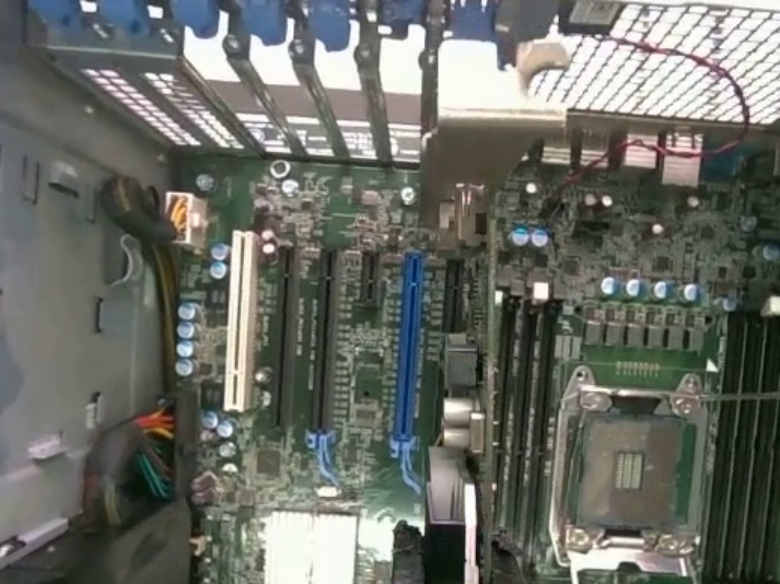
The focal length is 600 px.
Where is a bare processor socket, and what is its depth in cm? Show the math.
Position in the image: (631, 474)
Endpoints: (622, 548), (633, 387)
Apparent size = √((633 − 622)² + (548 − 387)²) = 161 px
Physical size ≈ 8.2 cm
Depth = focal length × physical size / apparent size = 600 × 8.2 / 161 = 30.6 cm
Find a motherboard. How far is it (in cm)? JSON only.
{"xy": [353, 390], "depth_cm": 29.7}
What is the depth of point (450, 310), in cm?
28.8
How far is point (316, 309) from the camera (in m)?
0.292
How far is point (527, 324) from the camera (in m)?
0.292
